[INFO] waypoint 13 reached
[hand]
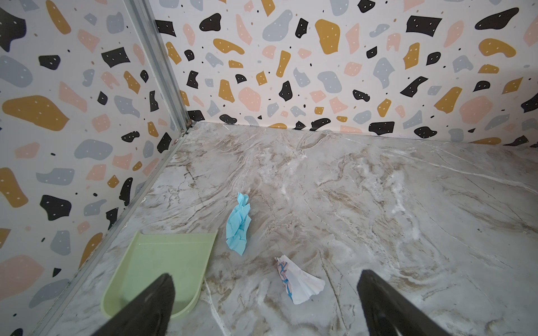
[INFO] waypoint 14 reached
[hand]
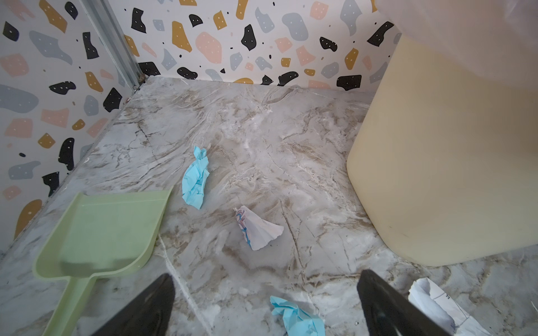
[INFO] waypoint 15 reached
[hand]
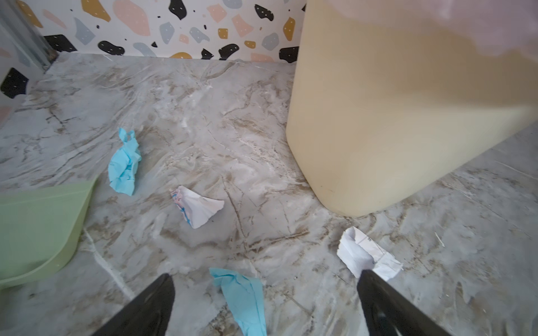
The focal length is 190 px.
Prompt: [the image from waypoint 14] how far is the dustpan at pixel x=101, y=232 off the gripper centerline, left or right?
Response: 21.1 cm to the left

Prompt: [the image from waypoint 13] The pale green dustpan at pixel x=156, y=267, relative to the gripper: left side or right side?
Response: Left

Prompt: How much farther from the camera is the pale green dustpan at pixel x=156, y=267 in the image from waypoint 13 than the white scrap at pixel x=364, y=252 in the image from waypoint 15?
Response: 6.2 cm

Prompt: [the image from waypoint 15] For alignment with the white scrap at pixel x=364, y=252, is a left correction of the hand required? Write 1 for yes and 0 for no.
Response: 0

